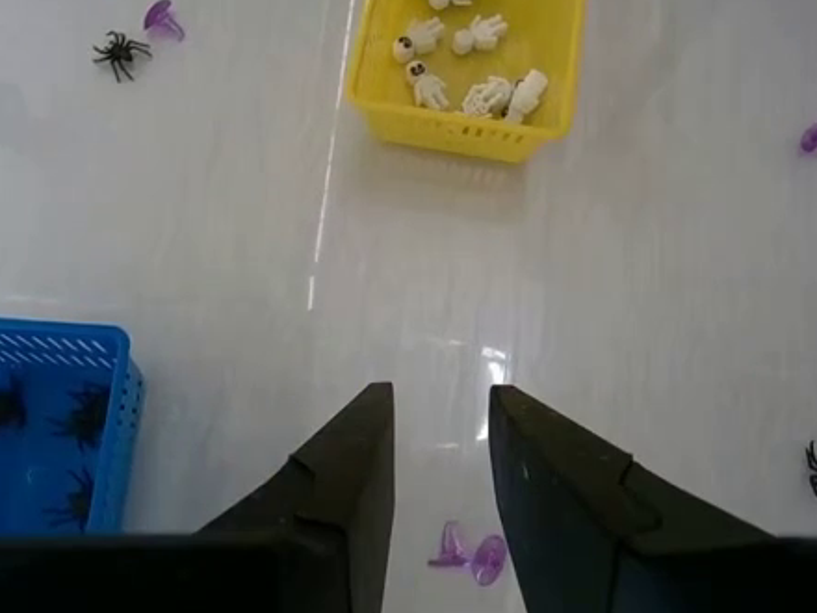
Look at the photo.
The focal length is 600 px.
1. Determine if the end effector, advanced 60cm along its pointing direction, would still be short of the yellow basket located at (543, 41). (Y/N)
N
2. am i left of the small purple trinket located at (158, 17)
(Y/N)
N
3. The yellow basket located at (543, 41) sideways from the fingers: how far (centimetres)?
8 to the right
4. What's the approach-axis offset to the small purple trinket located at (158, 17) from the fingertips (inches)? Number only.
12
